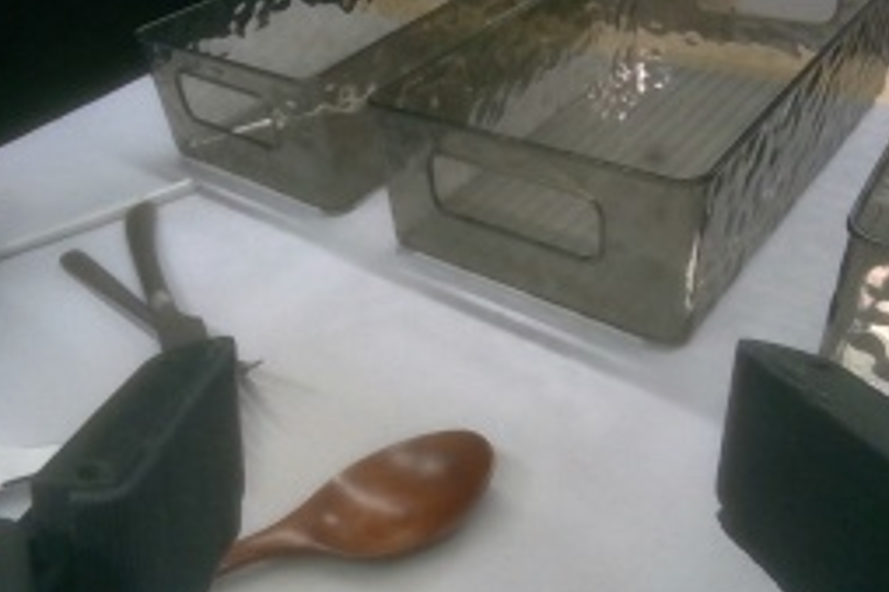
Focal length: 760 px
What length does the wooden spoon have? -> Roughly 9.2 centimeters
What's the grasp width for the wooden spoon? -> Roughly 2.9 centimeters
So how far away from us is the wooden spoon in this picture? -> Roughly 24.3 centimeters
